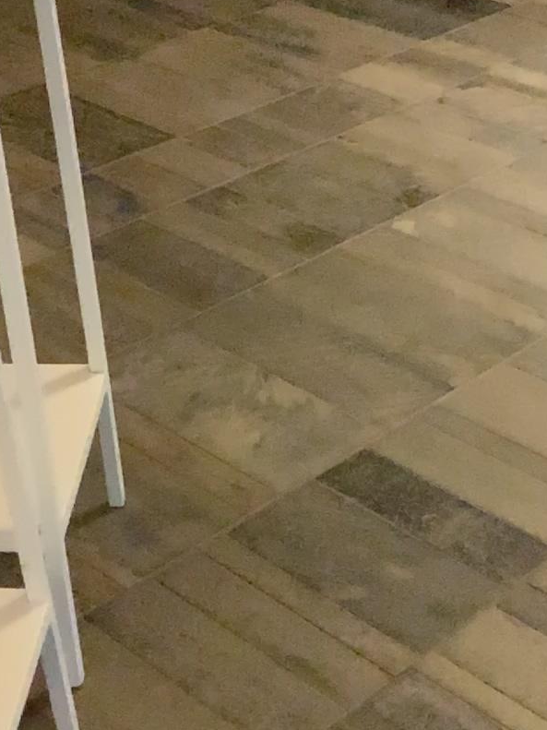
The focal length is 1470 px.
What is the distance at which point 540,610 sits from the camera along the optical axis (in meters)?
2.34

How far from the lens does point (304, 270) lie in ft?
11.0

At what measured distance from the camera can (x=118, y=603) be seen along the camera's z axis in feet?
7.82

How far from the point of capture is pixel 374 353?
9.97 feet

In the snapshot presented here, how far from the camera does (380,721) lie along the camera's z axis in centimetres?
214

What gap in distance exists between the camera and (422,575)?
7.95ft

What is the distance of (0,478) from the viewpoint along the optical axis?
1.80 m

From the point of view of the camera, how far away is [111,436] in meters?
2.55

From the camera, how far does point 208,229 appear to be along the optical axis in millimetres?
3545
